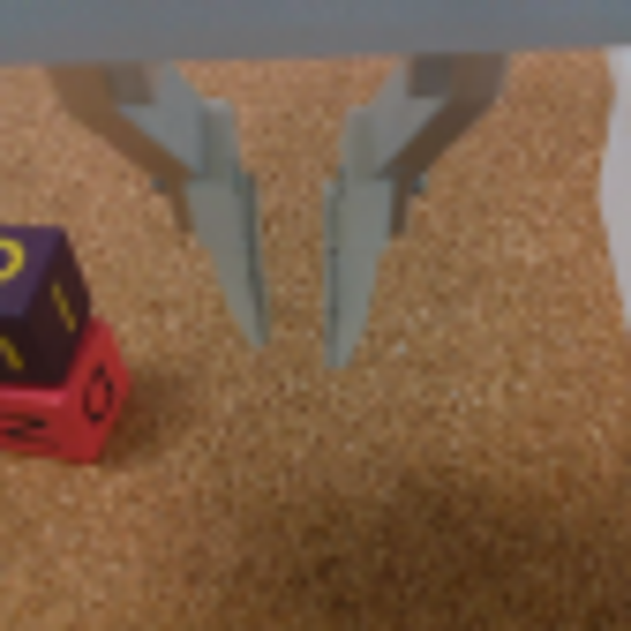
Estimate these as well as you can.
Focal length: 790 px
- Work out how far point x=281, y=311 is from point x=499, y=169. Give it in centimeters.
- Estimated: 12.6 cm.
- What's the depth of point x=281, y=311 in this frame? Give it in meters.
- Estimated at 0.301 m.
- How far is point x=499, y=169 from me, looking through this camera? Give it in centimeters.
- I'd say 35.4 cm.
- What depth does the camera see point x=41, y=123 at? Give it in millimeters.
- It's about 389 mm away.
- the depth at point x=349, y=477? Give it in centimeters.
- 25.2 cm.
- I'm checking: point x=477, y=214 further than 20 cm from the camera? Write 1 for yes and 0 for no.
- 1
